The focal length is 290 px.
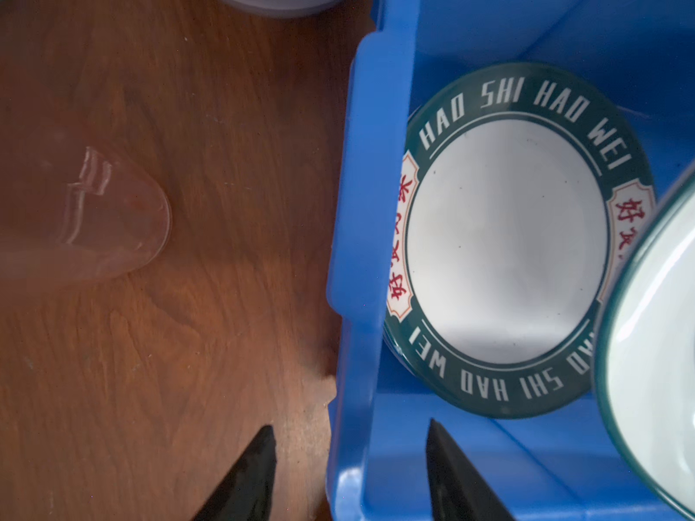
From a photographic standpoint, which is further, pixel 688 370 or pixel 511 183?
pixel 511 183

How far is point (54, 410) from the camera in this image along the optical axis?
0.554ft

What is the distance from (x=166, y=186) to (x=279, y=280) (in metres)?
0.084

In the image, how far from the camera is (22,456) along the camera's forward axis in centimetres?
16.6

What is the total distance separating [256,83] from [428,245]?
14.2 centimetres

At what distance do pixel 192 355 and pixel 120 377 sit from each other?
1.62 inches

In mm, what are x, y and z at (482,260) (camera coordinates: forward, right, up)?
(187, 88, -1)

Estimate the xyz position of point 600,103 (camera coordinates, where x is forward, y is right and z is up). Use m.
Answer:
(0.181, 0.157, 0.091)

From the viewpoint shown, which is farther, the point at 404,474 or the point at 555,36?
the point at 555,36

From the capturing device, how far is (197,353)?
0.596 ft

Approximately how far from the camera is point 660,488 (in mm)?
110

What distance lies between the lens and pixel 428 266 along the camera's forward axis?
0.179 metres

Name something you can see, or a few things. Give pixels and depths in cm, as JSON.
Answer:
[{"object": "lettered plate", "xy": [502, 235], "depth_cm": 19.0}]

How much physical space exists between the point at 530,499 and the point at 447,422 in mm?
54

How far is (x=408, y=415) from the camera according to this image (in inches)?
6.65

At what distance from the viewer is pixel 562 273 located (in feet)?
0.646

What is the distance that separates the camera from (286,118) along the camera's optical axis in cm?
18.9
